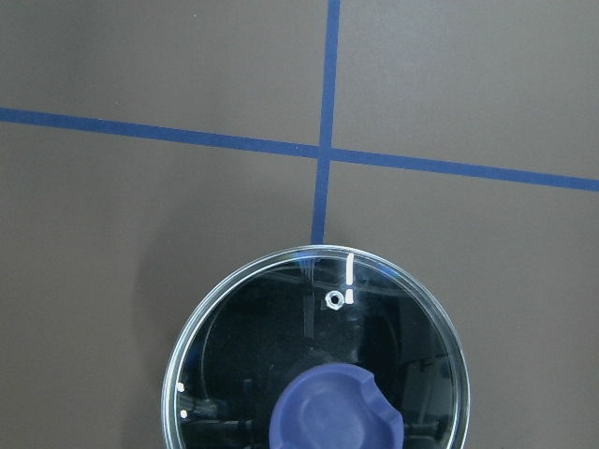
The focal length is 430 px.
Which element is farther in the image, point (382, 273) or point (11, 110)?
point (11, 110)

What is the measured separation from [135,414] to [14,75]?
0.265 meters

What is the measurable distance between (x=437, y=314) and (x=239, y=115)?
0.204 meters

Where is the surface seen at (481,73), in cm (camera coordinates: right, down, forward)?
(15.1, -12.7, 36.0)

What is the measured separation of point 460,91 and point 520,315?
0.622 ft

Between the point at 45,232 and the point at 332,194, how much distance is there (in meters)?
0.214

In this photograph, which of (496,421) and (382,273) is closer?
(382,273)

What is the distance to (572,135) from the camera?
1.199 feet

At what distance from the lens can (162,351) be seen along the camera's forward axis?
0.319 meters

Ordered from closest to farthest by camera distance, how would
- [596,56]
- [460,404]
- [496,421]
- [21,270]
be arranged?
[460,404] → [21,270] → [496,421] → [596,56]

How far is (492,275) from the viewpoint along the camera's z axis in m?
0.351

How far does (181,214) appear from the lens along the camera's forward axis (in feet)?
1.072

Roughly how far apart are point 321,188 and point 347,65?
101 millimetres

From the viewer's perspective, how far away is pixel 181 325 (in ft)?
1.055

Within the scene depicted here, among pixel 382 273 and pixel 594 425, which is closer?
pixel 382 273

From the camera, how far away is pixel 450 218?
350mm

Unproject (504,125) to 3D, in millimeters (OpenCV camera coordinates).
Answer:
(170, -83, 359)

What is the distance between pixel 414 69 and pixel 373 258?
0.597ft

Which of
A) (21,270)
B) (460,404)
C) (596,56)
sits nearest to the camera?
(460,404)

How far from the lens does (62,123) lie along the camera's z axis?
0.321 meters

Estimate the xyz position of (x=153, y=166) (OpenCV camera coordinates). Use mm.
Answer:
(-109, -45, 327)

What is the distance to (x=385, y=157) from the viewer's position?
1.138ft

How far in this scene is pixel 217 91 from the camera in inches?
13.20
